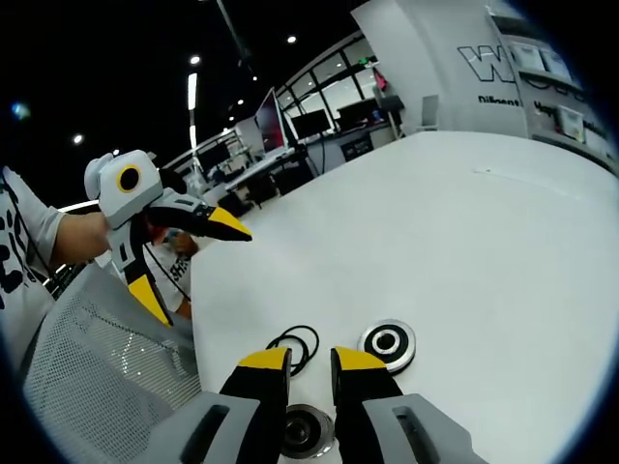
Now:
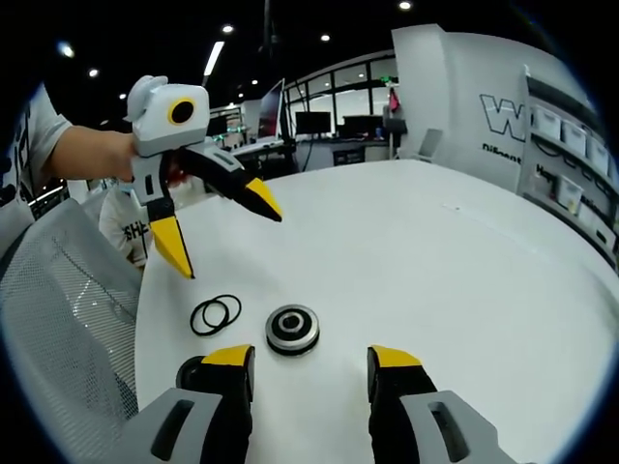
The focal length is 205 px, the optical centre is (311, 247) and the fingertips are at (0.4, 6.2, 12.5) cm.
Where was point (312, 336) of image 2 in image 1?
[413, 351]
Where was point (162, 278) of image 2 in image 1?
[215, 321]
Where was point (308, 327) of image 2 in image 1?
[405, 343]
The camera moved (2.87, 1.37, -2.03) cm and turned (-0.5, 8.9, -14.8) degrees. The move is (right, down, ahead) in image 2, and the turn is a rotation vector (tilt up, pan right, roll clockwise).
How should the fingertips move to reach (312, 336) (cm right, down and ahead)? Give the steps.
Same point in image 1: (413, 351)
Lens distortion: too large to triangulate
Depth ≈ 13.9 cm
Right of the camera ≈ 0.1 cm
Down from the camera ≈ 6.5 cm
From the fingertips = (right, down, depth) - fingertips = (0.1, 6.5, 13.9) - (0.4, 6.2, 12.5) = (-0.3, 0.3, 1.4) cm
Would the fingertips close on that exact spot? maybe
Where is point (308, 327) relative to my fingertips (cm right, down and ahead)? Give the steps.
Same point in image 1: (405, 343)
Lens distortion: too large to triangulate
Depth ≈ 14.5 cm
Right of the camera ≈ -0.3 cm
Down from the camera ≈ 6.0 cm
From the fingertips = (right, down, depth) - fingertips = (-0.3, 6.0, 14.5) - (0.4, 6.2, 12.5) = (-0.7, -0.2, 2.0) cm
Would the fingertips close on that exact spot? no
